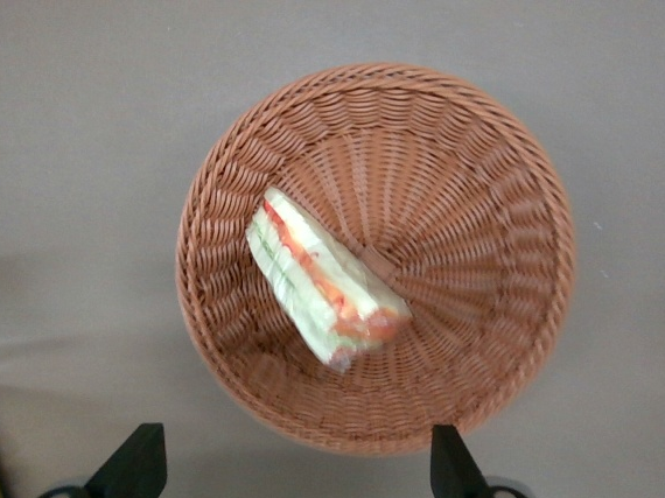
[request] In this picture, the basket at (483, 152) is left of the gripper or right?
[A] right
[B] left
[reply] A
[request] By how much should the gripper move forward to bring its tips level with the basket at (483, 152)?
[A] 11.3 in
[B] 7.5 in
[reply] B
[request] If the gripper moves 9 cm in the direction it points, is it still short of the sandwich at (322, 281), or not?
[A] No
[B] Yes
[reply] B
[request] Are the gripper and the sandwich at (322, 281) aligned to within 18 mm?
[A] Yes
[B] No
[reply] B
